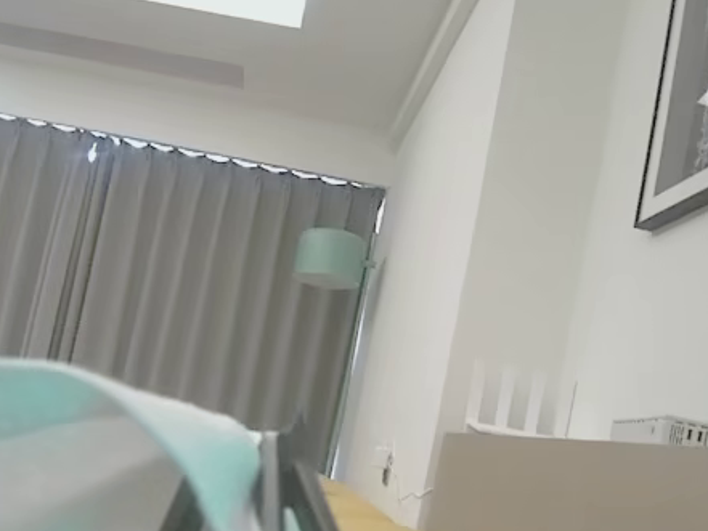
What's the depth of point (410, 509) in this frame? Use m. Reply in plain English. As far as I can tell, point (410, 509) is 1.97 m from the camera.
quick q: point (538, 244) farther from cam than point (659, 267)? yes
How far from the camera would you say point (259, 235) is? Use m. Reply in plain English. The z-distance from the camera to point (259, 235) is 4.02 m.
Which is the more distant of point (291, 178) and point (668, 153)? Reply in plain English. Between point (291, 178) and point (668, 153), the more distant from the lens is point (291, 178).
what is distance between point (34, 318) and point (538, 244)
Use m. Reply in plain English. The segment joining point (34, 318) and point (538, 244) has a length of 2.67 m.
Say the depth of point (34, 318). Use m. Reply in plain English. Point (34, 318) has a depth from the camera of 3.76 m.
